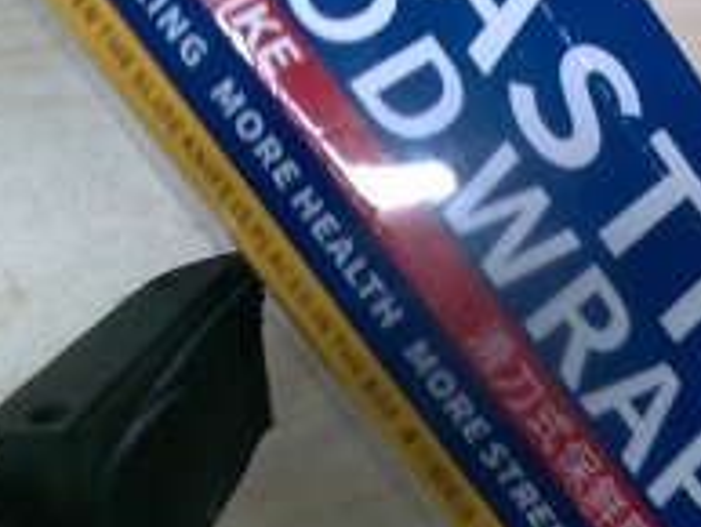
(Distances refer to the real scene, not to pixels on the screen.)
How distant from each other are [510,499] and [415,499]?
2.20 inches

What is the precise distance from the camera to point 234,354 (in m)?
0.09

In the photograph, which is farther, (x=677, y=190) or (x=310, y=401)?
(x=310, y=401)

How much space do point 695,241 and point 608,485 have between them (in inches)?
1.01

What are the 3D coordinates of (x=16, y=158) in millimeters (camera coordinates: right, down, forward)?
(-47, -15, 125)

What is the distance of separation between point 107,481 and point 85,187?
69 mm

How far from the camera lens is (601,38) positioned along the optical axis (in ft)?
0.25

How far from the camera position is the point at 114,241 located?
12.5 cm

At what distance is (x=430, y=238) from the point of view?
0.07 meters

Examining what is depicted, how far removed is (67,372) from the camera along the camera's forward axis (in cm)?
7.4

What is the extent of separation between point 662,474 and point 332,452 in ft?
0.21

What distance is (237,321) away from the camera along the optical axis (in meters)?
0.09

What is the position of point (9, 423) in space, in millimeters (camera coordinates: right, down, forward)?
(-25, 12, 66)

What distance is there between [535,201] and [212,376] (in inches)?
1.44

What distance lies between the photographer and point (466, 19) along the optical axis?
0.245ft

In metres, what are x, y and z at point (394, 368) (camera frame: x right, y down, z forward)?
(0.004, 0.010, 0.073)

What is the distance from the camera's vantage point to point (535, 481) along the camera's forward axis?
2.83 inches

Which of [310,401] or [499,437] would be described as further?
[310,401]

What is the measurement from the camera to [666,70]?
77 millimetres

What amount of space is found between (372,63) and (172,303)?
0.03m
